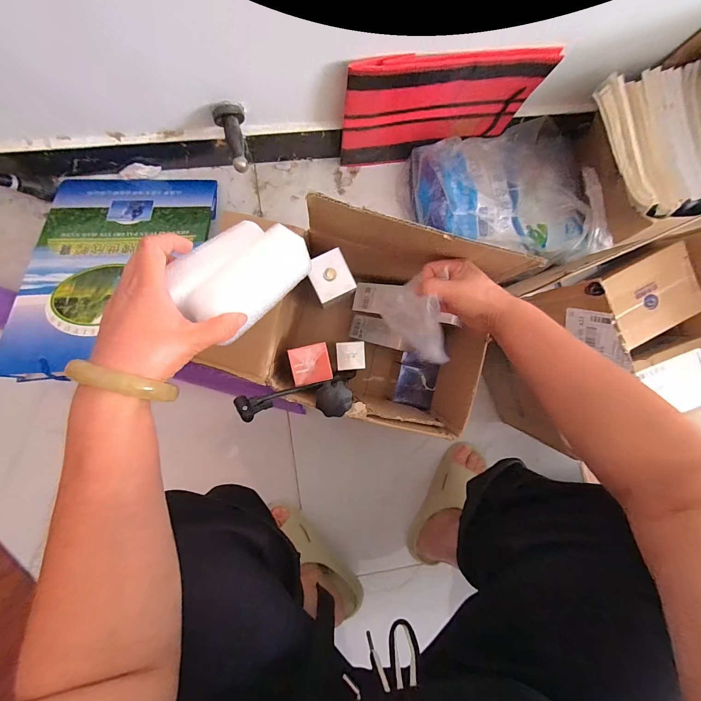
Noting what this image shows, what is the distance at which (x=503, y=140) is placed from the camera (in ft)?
1.921

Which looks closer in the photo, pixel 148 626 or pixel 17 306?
pixel 148 626

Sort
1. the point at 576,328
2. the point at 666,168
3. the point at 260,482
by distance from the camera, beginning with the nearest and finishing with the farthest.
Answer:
the point at 576,328 < the point at 666,168 < the point at 260,482

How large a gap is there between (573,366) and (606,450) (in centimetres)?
7.1

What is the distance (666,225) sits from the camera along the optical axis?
0.470m

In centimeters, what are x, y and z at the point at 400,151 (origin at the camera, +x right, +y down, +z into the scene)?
(8.9, -35.4, 59.2)

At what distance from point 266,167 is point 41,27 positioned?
29.6cm

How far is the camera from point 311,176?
59.9 centimetres

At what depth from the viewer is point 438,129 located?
21.31 inches

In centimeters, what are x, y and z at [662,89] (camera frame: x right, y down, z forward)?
(42.8, -35.8, 45.5)

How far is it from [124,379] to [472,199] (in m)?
0.545

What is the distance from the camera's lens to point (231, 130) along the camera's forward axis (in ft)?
1.512

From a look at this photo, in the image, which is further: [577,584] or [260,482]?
[260,482]

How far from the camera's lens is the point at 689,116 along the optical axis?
1.500ft

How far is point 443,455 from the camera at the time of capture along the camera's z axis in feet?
2.130

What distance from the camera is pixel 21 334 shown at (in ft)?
1.525

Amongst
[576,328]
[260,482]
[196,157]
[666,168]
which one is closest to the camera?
[576,328]

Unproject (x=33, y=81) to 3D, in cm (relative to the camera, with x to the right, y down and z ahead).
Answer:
(-38.8, -32.9, 40.7)

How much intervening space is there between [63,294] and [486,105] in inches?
27.04

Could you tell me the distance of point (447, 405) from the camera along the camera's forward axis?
55.2 centimetres

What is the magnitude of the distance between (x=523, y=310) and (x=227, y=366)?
0.355 meters

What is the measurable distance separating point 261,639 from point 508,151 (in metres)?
0.765

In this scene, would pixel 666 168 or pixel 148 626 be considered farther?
pixel 666 168
